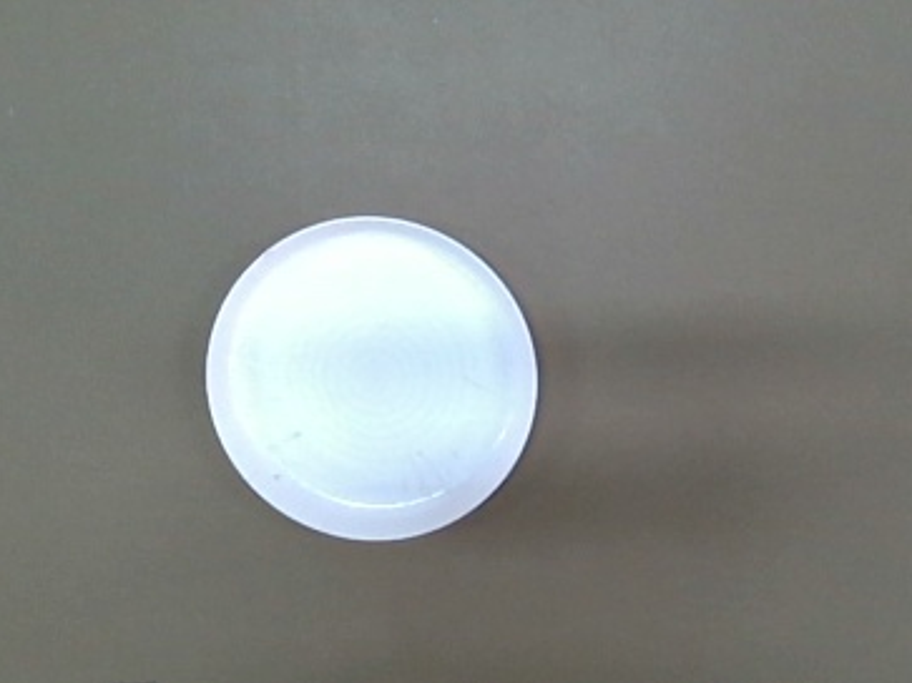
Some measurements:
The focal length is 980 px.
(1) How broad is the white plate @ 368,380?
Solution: 18.5 centimeters
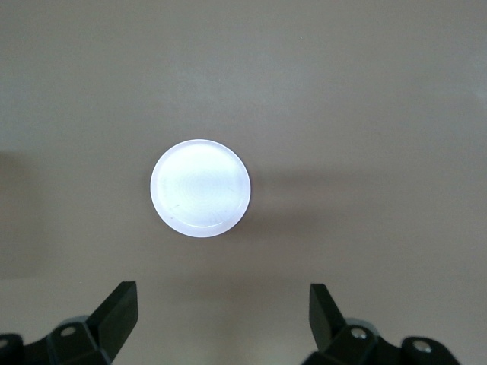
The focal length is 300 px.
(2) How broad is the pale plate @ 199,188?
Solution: 18.5 centimeters
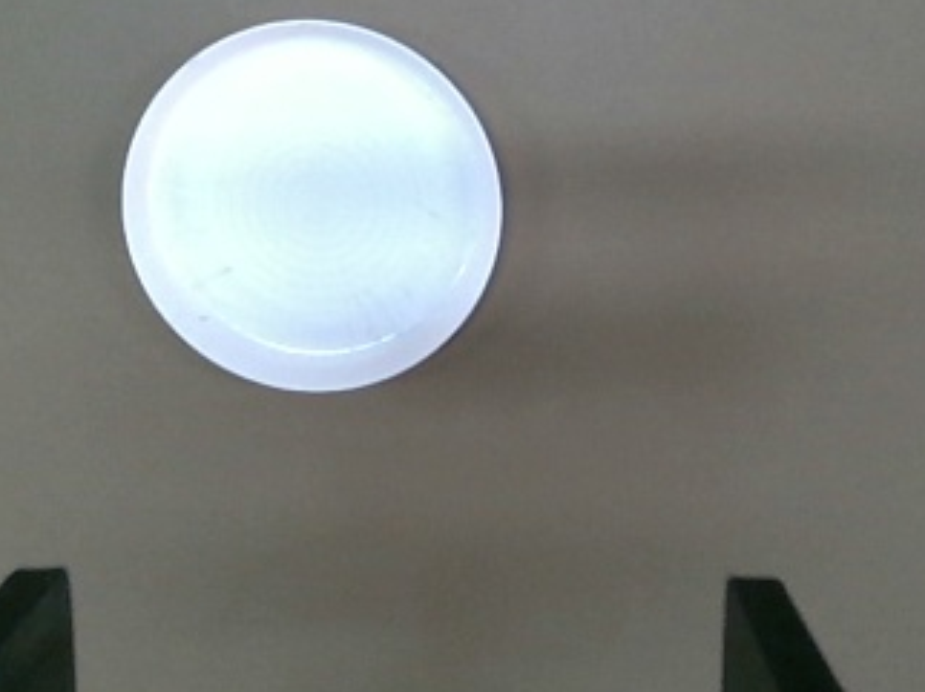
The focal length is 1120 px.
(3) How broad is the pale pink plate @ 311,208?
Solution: 18.6 centimeters
